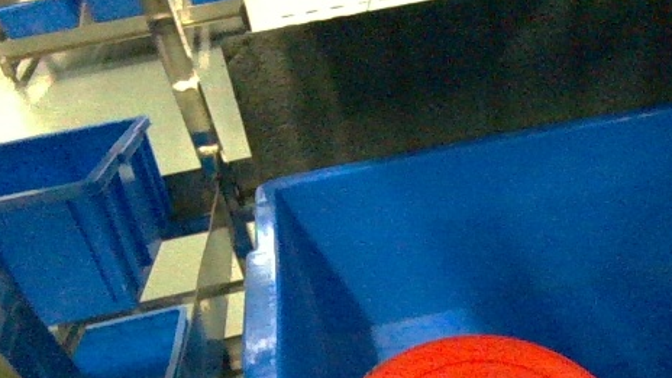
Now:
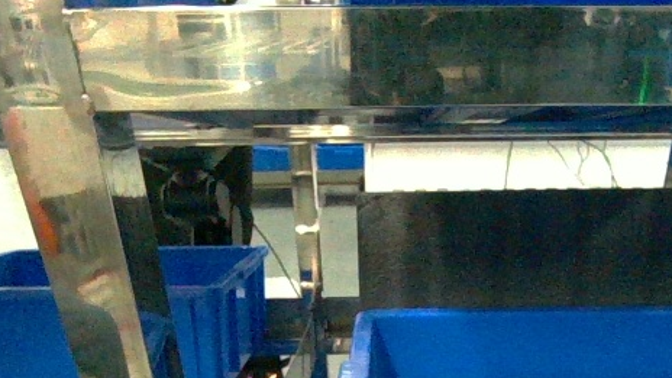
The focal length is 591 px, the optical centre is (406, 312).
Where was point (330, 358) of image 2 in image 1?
[251, 225]
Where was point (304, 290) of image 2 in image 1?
[204, 156]
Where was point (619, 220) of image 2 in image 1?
[534, 22]
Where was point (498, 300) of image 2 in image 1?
[413, 141]
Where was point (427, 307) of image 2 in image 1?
[334, 165]
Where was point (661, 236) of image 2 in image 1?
[583, 34]
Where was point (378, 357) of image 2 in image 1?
[290, 231]
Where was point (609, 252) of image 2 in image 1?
[527, 63]
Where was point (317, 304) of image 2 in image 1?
[222, 171]
